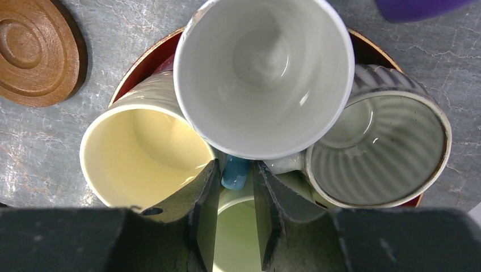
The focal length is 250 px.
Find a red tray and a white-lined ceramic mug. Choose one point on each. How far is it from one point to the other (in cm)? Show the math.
Red tray: at (156, 60), depth ≈ 20.4 cm
White-lined ceramic mug: at (371, 165), depth ≈ 21.1 cm
Offset across the image ≈ 20.4 cm
Depth offset = 21.1 - 20.4 = 0.7 cm
Distance = √(offset across the image² + depth offset²) = √(20.4² + 0.7²) = 20.4 cm
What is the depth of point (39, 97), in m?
0.228
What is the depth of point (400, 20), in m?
0.184
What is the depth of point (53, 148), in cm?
26.2
